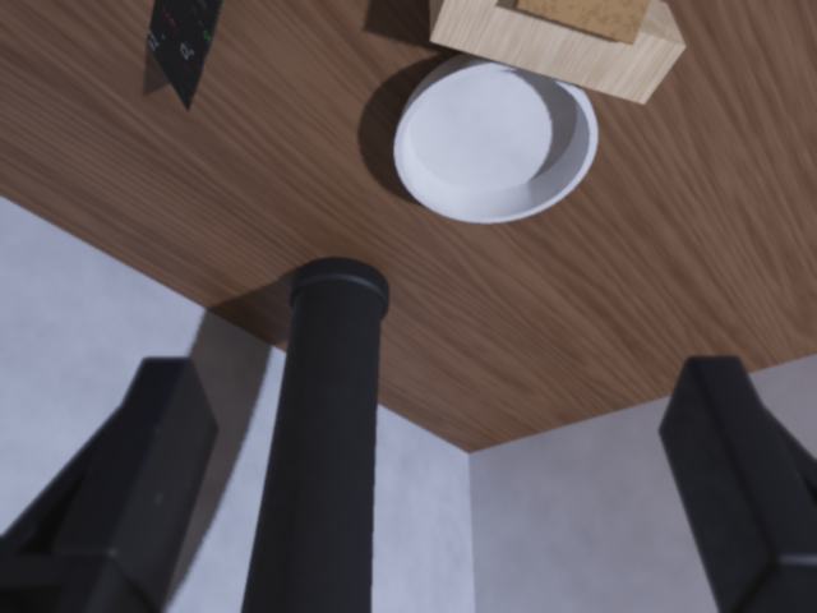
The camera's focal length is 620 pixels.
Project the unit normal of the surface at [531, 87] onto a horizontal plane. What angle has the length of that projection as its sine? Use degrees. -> 0
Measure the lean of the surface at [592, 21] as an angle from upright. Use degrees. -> 62
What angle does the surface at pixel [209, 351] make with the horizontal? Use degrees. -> 90
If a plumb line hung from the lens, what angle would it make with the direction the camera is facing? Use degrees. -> 54
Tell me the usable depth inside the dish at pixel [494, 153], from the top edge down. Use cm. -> 2.3
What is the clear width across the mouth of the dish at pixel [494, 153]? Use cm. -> 12.1
